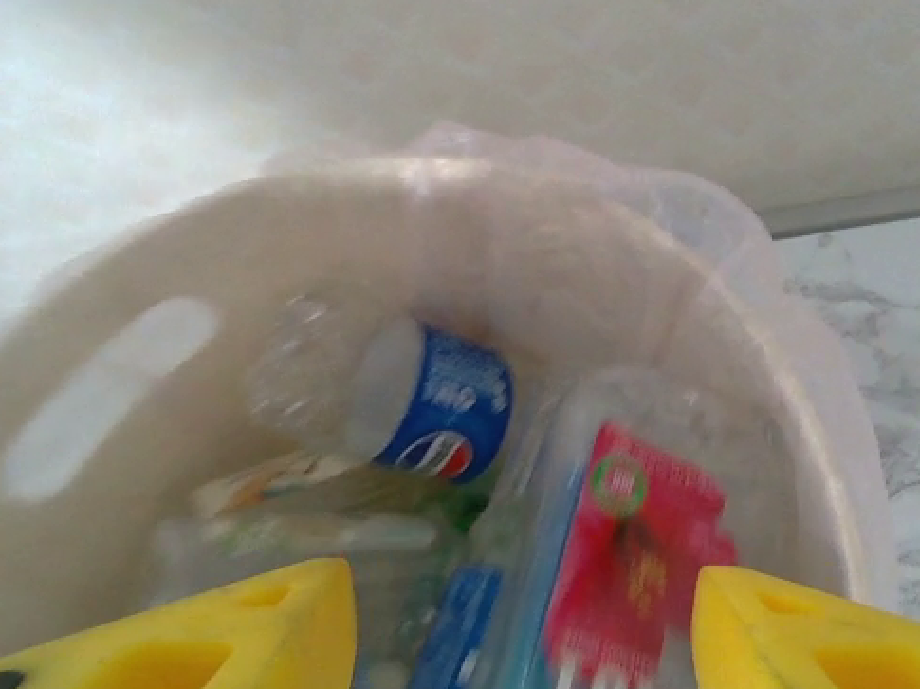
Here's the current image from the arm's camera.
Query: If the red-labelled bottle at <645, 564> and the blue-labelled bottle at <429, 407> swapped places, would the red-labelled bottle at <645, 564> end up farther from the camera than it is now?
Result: yes
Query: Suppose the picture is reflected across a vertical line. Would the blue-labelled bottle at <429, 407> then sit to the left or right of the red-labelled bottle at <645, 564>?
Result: right
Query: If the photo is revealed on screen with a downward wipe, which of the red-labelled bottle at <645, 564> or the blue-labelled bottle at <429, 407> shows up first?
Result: the blue-labelled bottle
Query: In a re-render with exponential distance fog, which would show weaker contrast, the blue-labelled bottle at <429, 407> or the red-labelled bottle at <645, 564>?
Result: the blue-labelled bottle
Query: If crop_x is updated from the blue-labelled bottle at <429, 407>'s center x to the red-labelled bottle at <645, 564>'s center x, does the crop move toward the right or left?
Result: right
